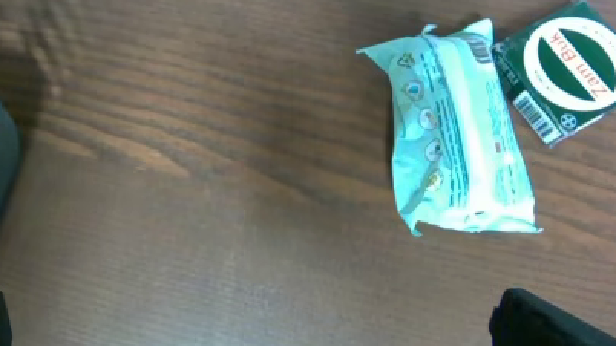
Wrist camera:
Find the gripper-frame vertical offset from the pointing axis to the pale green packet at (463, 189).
Down by 57 millimetres.
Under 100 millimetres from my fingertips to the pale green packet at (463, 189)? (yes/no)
No.
